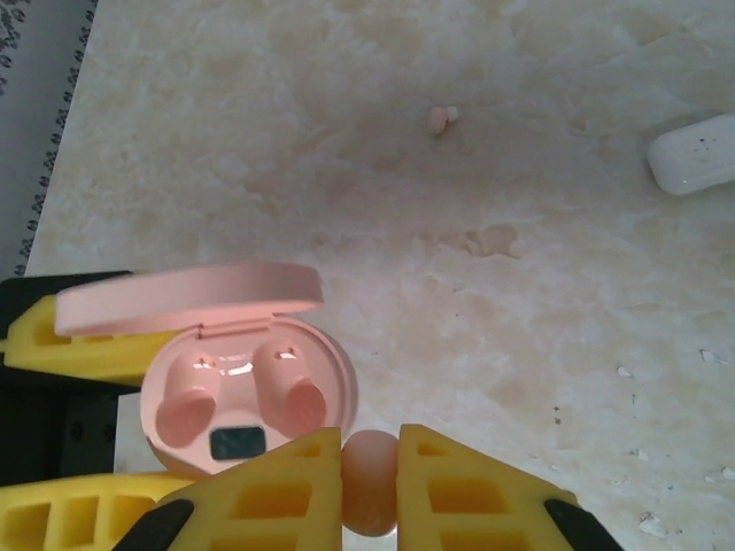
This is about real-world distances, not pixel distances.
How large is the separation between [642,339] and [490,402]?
0.11 meters

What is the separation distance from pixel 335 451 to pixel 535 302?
0.28 meters

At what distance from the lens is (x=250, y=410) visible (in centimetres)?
11.1

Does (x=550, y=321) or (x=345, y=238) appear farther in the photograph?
(x=345, y=238)

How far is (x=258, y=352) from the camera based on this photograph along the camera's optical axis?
115 millimetres

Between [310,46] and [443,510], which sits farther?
[310,46]

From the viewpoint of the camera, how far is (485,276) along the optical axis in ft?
1.14

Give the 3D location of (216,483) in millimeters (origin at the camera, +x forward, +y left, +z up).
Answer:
(68, 23, -31)

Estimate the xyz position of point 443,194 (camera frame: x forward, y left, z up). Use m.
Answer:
(0.369, -0.062, 0.070)

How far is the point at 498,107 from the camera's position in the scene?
0.37 meters

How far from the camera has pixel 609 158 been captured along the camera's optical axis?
0.33 m

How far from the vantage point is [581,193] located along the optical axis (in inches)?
13.16

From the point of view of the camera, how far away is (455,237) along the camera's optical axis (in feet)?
1.18

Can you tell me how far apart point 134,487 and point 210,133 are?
0.42 m

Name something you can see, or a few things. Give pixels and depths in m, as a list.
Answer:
- white case (694, 155): 0.296 m
- table (517, 287): 0.339 m

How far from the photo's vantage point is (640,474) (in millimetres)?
294

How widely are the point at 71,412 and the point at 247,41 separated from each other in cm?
42.9

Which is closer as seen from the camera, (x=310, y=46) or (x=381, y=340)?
(x=381, y=340)
